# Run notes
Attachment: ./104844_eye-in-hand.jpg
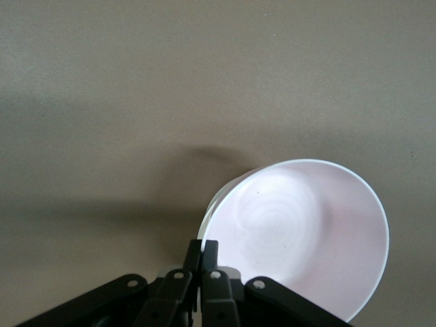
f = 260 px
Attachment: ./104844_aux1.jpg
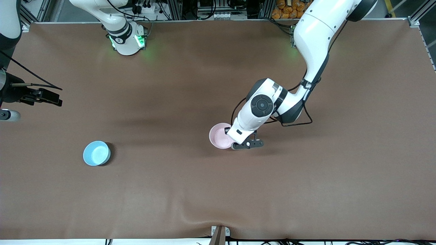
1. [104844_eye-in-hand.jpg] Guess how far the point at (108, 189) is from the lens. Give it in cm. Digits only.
21.6
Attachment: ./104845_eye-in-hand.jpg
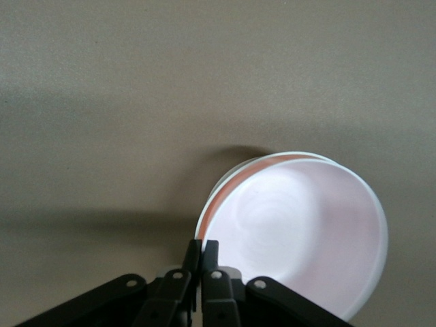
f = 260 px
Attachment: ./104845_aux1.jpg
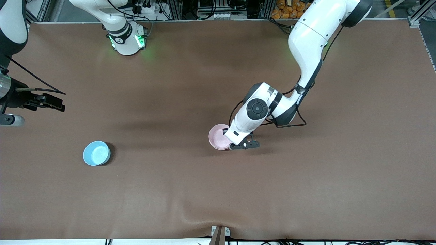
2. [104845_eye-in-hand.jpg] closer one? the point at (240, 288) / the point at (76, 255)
point at (240, 288)
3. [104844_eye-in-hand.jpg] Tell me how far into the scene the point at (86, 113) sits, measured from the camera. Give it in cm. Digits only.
20.3
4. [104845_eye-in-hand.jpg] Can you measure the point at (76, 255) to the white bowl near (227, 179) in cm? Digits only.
12.4
